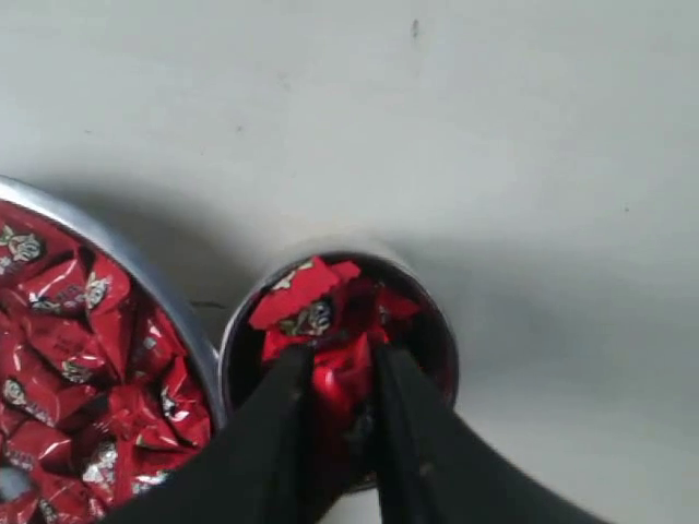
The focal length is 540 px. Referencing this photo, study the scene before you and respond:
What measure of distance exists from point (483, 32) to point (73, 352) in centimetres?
20.5

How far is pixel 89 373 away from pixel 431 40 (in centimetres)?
19.0

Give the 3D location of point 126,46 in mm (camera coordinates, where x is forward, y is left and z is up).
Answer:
(222, 91, 79)

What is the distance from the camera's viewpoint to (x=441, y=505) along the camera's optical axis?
0.203ft

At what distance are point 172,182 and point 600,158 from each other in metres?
0.179

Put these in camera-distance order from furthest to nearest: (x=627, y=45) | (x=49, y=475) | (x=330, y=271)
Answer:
(x=627, y=45)
(x=49, y=475)
(x=330, y=271)

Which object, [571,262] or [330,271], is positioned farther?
[571,262]

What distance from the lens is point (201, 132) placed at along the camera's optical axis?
0.223 metres

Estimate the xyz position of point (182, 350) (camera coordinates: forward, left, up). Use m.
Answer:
(0.201, 0.061, -0.041)

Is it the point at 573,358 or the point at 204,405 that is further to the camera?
the point at 573,358

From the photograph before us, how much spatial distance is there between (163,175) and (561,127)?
0.550 feet

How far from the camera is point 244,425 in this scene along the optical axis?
8.2 centimetres

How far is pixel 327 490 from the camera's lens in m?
0.098

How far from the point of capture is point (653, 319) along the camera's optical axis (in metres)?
0.231

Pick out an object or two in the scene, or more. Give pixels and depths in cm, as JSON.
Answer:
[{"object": "cup", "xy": [448, 348], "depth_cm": 15.2}, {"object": "red candy", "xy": [341, 381], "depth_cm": 9.9}]

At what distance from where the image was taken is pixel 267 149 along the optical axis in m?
0.224

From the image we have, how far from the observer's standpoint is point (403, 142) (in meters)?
0.226

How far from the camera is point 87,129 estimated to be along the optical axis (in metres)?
0.222
